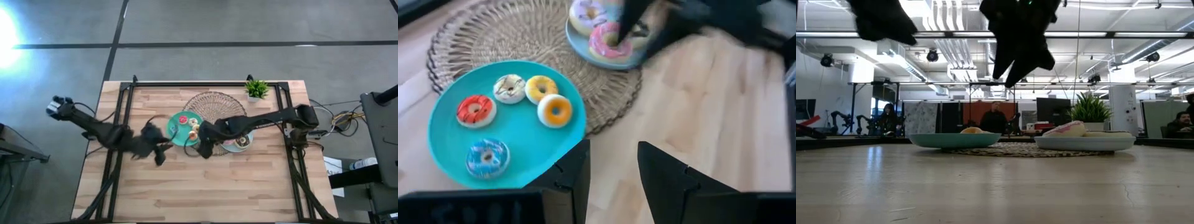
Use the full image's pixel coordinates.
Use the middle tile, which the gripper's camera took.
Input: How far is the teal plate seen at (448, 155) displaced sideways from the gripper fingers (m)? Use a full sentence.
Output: In the left-right direction, the teal plate seen at (448, 155) is displaced from the claw by 0.20 m to the left.
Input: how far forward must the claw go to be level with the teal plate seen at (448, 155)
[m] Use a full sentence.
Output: To be level with the teal plate seen at (448, 155), the gripper must still advance 0.12 m.
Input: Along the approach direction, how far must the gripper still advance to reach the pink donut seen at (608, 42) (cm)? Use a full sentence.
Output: For the fingertips to be even with the pink donut seen at (608, 42), the arm must advance 31 cm.
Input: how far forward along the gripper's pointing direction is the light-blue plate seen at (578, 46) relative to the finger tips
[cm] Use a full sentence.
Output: The approach-axis offset between the TCP and the light-blue plate seen at (578, 46) is 31 cm.
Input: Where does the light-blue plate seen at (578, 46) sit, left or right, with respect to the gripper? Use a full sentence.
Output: To center on the light-blue plate seen at (578, 46), the arm must translate left.
